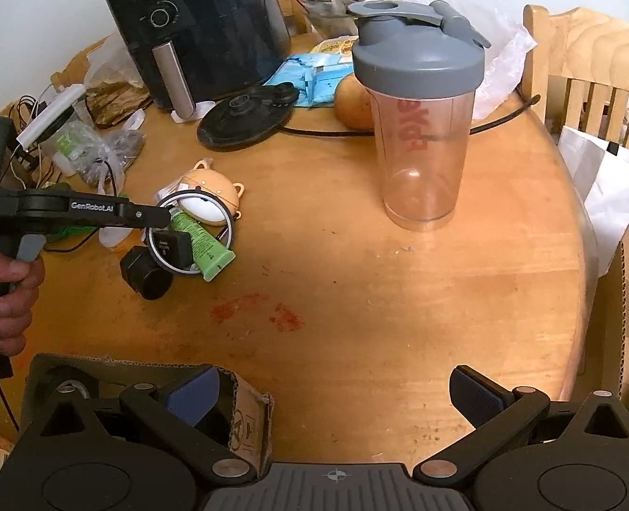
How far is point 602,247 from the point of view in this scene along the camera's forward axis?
39.3 centimetres

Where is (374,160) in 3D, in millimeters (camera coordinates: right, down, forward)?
(68, -109, 392)

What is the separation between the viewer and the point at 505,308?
26.4 cm

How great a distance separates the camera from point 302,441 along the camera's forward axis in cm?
24.2

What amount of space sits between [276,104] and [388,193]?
0.251 metres

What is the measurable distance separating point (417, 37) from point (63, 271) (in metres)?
0.513

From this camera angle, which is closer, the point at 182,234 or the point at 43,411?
the point at 43,411

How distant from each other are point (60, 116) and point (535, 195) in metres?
0.760

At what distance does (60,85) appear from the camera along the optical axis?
777 mm

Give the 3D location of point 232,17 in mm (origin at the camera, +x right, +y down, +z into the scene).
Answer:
(-129, -364, 441)

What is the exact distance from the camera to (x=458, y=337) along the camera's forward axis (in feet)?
0.856

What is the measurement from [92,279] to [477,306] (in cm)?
44.0

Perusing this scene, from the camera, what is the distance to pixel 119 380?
0.893 ft

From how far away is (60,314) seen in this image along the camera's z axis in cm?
37.7

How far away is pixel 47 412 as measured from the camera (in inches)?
2.49

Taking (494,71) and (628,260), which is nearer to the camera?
(628,260)

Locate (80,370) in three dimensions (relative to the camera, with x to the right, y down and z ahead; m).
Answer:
(-0.222, 0.102, 0.267)

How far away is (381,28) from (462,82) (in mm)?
60

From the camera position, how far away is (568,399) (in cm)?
21.3

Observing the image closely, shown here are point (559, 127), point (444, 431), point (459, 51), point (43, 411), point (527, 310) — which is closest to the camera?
point (43, 411)

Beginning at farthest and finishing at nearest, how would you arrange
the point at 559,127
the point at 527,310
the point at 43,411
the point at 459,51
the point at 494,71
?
the point at 559,127 > the point at 494,71 > the point at 527,310 > the point at 459,51 > the point at 43,411

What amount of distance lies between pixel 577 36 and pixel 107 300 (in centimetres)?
71.4
